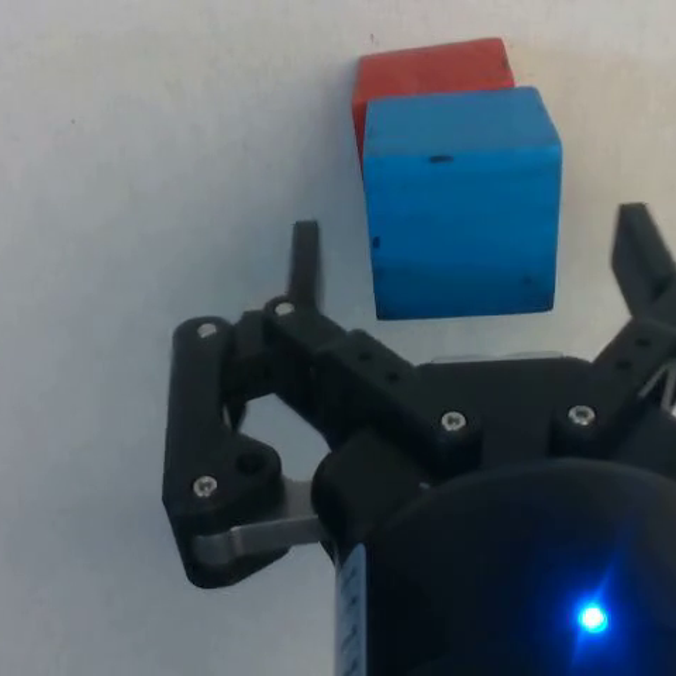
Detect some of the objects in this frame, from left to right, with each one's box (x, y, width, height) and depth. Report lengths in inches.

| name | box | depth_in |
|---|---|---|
| red cube | [352, 38, 163, 120] | 10.7 |
| blue cube | [363, 87, 199, 233] | 8.5 |

